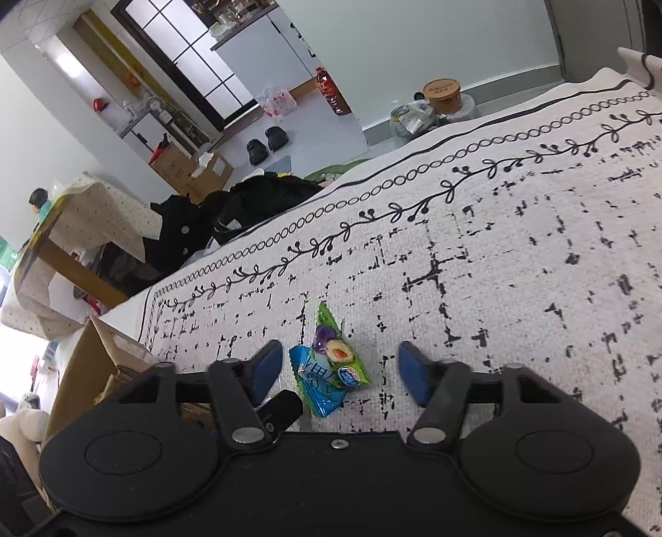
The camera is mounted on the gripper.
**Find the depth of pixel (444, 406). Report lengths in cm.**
Somewhere near 6.8 centimetres.

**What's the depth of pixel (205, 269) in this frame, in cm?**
I'd estimate 34.3 centimetres.

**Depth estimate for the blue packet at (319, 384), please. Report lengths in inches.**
Roughly 6.4 inches from the viewpoint.

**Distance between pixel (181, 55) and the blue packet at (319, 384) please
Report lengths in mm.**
They're about 3234 millimetres apart.

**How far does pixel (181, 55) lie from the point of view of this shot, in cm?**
Roughly 209.4 centimetres from the viewpoint.

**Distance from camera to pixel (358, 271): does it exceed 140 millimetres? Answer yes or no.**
yes

